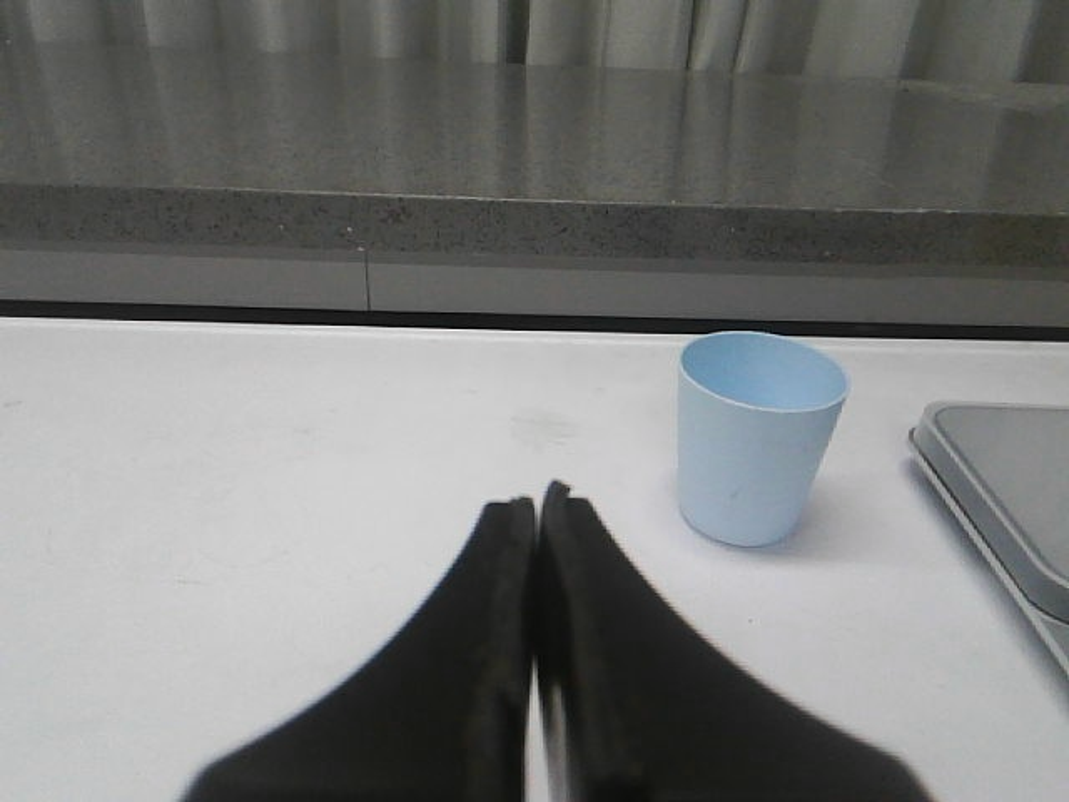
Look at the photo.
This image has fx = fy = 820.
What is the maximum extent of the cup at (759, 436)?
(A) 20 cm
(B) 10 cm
B
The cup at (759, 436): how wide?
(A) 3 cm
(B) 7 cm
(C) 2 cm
B
